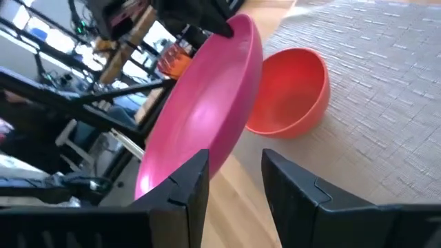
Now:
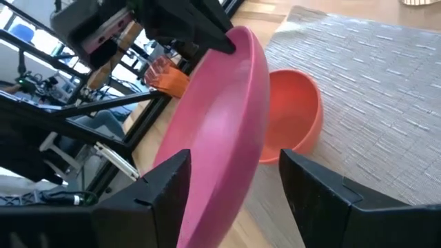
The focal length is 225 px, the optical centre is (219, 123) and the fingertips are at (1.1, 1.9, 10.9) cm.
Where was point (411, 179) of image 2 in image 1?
[415, 145]
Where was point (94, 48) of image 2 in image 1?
[117, 22]
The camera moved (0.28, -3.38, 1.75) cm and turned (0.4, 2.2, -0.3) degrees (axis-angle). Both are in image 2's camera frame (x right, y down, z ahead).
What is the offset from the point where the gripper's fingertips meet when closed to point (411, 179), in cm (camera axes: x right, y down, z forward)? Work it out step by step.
Match in image 1: (415, 145)
Lens distortion: small
Corrected for the turn = (415, 145) rotated by (-0.4, -2.2, 0.3) degrees = (400, 147)
Parallax in y = 147 - 179 = -32 px
Pixels from centre = 147 - 123 = 24 px
Depth = (focal length · move down - pixels from centre · move ahead) / parallax = (225 · (-3.38) - 24 · 1.75) / (-32) = (-760.5 - 42) / (-32) = -802.5 / (-32) = 25.1 cm
Right of the camera ≈ 21.8 cm
Down from the camera ≈ 6.3 cm
From the fingertips = (right, down, depth) - fingertips = (21.8, 6.3, 25.1) - (1.1, 1.9, 10.9) = (20.7, 4.4, 14.2) cm
Between the fingers? no
